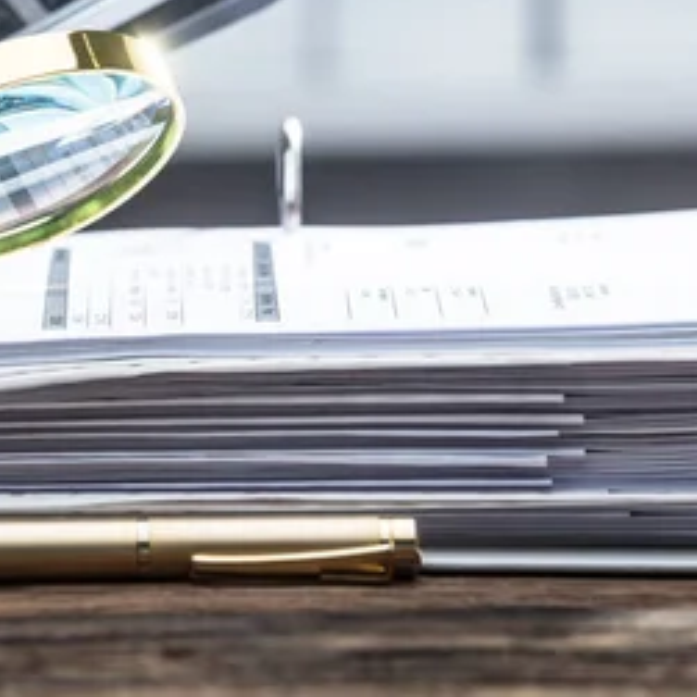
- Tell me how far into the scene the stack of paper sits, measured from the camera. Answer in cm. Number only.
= 73.8
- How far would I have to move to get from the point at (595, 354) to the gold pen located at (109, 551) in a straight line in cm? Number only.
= 10.1
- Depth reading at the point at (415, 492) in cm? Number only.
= 73.7
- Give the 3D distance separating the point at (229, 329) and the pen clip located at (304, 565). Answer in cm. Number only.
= 5.0
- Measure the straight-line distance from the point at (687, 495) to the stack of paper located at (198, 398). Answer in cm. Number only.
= 9.7
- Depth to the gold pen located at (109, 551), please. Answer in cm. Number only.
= 72.2
